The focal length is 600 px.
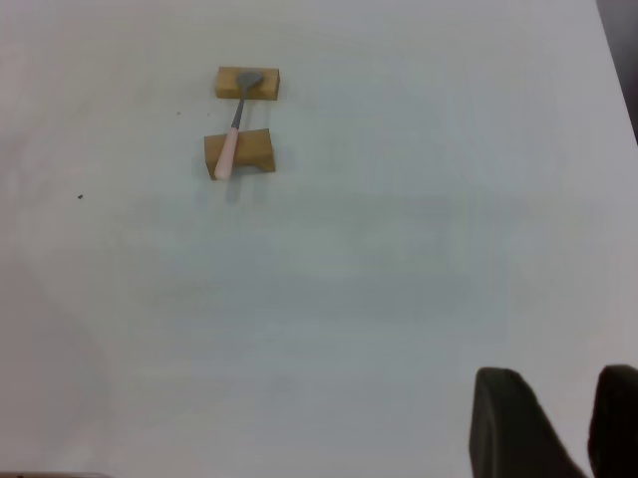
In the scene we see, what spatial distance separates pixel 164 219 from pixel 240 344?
0.142m

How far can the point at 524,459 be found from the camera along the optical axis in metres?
0.087

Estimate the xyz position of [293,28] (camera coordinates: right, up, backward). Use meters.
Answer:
(-0.022, 0.239, -0.674)

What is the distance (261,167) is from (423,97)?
186mm

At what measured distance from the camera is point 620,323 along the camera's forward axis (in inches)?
19.80

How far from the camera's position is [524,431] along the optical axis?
0.096 metres

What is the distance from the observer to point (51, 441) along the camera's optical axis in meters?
0.460

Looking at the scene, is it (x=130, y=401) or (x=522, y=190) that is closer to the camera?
(x=130, y=401)

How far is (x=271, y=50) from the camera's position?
2.157 ft

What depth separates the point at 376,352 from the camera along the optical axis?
49.2 cm

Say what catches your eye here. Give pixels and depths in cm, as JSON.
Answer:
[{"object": "spoon", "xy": [229, 149], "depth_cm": 55.6}]

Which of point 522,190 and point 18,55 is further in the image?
point 18,55

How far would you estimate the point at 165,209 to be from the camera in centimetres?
56.0

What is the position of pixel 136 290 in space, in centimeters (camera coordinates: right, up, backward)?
(-15.2, -4.0, -52.0)

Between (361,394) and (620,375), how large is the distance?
0.369 m

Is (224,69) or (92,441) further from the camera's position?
(224,69)

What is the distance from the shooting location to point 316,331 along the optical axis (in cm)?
50.1

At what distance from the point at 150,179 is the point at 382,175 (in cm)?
22.0
